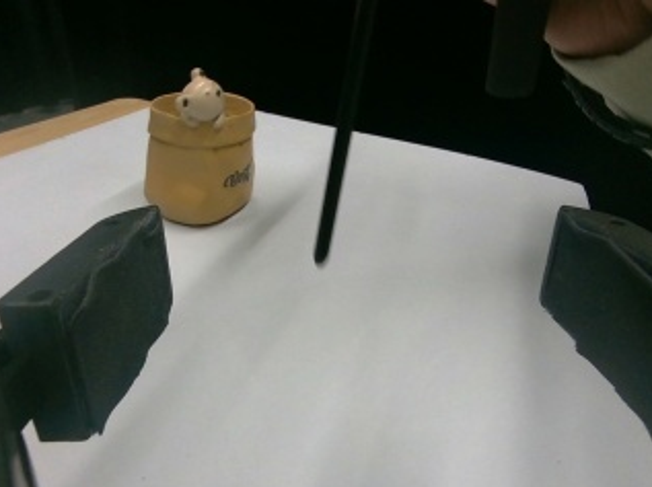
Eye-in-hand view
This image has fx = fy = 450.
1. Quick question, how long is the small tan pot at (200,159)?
10.2 cm
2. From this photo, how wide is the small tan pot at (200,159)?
7.1 cm
